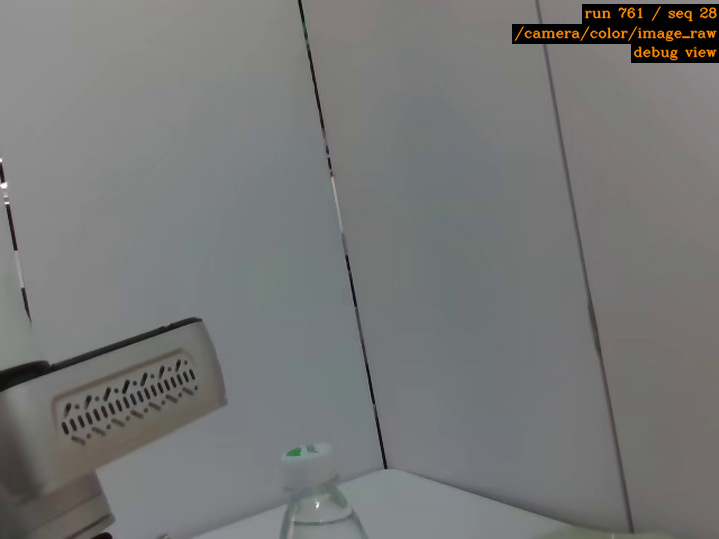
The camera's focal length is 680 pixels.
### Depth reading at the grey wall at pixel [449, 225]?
770 millimetres

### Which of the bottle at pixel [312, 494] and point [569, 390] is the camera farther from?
Point [569, 390]

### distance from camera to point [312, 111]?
965 millimetres

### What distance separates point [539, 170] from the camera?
644 millimetres

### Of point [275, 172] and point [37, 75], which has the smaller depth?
Point [37, 75]

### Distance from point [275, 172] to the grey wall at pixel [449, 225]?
284 millimetres

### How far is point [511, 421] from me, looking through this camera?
735 millimetres

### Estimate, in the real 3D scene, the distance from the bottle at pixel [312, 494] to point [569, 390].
345 millimetres

